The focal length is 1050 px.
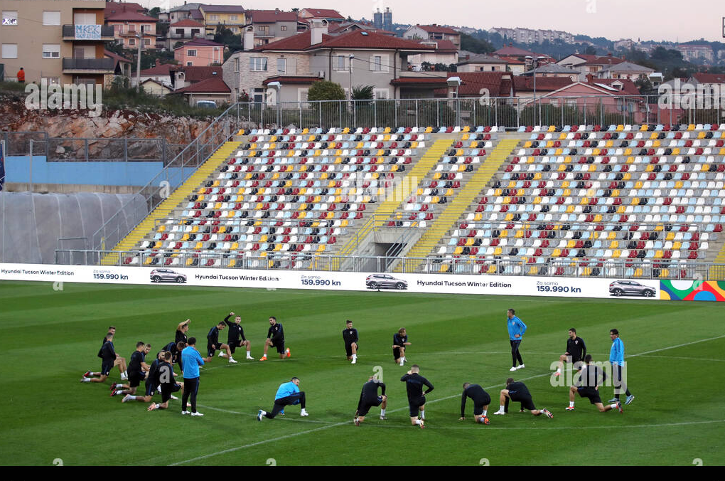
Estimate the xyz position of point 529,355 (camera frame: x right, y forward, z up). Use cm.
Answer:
(466, 2914, -319)

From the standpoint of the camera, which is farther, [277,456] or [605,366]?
[605,366]

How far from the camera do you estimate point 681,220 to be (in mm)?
49199

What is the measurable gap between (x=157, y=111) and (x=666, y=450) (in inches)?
2521

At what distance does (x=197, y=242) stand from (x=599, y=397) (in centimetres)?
3713

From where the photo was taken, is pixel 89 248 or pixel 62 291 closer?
pixel 62 291

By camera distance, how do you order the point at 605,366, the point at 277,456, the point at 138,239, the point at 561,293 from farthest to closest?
the point at 138,239 > the point at 561,293 > the point at 605,366 > the point at 277,456

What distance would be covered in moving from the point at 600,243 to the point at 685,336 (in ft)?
55.3

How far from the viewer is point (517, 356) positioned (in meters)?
27.0

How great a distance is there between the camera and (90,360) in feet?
93.6

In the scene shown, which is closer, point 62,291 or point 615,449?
point 615,449

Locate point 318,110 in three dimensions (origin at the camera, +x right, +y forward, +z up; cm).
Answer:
(-279, 6680, 828)

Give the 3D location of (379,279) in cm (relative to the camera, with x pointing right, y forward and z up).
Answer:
(79, 4743, -175)

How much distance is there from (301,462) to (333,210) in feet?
129

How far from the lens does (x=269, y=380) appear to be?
25801mm

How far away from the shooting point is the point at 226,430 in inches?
801

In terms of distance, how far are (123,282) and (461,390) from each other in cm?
3073

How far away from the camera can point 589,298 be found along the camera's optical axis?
43.4 meters

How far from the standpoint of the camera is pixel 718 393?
76.8 feet

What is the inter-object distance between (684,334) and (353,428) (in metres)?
15.9

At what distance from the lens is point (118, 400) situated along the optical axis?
2343 cm

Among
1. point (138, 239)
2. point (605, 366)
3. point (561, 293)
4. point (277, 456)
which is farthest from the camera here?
point (138, 239)

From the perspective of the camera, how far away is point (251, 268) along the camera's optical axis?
167ft
